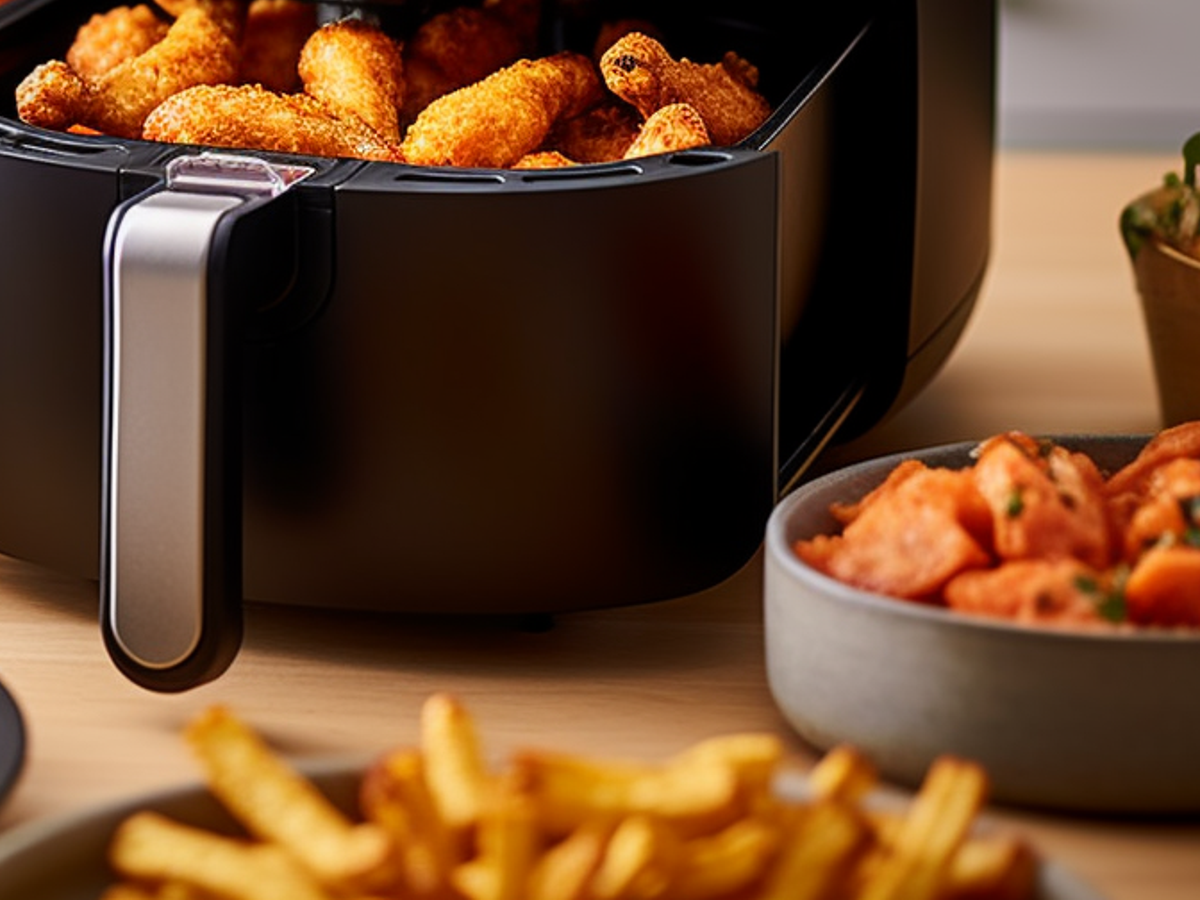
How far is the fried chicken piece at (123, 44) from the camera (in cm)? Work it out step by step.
Edge pixels: (67, 64), (159, 13)
Physical size ≈ 2.9 cm
Apparent size = √((159 - 67)² + (64 - 13)²) = 105 px
Focal length ≈ 5980 px
Depth = focal length · physical size / apparent size = 5980 · 2.9 / 105 = 165.2 cm
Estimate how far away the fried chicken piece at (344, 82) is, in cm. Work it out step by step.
Edge pixels: (378, 28), (379, 137)
Physical size ≈ 3.0 cm
Apparent size = √((379 - 378)² + (137 - 28)²) = 109 px
Depth = focal length · physical size / apparent size = 5980 · 3.0 / 109 = 164.6 cm
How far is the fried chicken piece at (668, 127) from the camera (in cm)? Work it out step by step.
Edge pixels: (623, 155), (713, 139)
Physical size ≈ 2.4 cm
Apparent size = √((713 - 623)² + (155 - 139)²) = 91 px
Depth = focal length · physical size / apparent size = 5980 · 2.4 / 91 = 157.7 cm
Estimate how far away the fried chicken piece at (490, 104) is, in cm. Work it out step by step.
Edge pixels: (404, 162), (596, 70)
Physical size ≈ 5.7 cm
Apparent size = √((596 - 404)² + (162 - 70)²) = 213 px
Depth = focal length · physical size / apparent size = 5980 · 5.7 / 213 = 160.0 cm
